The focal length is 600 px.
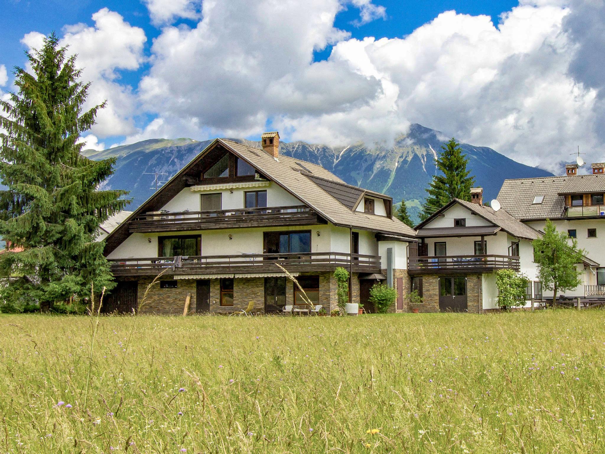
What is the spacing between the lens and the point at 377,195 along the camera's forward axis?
39.7m

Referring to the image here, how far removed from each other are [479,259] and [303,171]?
12.8m

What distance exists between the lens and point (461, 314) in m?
26.1

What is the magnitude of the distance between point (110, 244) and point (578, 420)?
3489 cm

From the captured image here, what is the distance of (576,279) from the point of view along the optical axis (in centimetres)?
3975

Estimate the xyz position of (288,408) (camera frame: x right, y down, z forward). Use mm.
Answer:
(-111, 1432, 4758)

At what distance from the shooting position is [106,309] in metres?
36.8

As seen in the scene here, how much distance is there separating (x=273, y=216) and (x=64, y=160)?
11.5 meters

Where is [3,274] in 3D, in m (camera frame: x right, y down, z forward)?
(-15.19, 2.39, 30.70)

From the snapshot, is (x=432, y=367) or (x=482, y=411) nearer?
(x=482, y=411)

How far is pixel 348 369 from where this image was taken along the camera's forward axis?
6.61 meters

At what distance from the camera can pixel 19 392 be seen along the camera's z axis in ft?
19.8

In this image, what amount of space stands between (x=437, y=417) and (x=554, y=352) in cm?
471

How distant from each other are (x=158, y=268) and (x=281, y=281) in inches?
287

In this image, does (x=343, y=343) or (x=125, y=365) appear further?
(x=343, y=343)

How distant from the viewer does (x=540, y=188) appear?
54.7m

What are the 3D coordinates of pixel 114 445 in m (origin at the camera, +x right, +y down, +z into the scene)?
(-1.27, 1.47, 4.07)

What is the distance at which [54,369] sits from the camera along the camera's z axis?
7438 mm

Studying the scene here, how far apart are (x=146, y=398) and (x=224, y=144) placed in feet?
99.8

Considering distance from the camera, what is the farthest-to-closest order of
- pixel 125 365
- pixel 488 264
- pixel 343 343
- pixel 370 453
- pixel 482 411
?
pixel 488 264 > pixel 343 343 > pixel 125 365 > pixel 482 411 > pixel 370 453

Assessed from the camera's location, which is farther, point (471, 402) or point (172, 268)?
point (172, 268)

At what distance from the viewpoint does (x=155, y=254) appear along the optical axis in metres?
36.5

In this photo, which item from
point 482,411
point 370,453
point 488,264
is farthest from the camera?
point 488,264
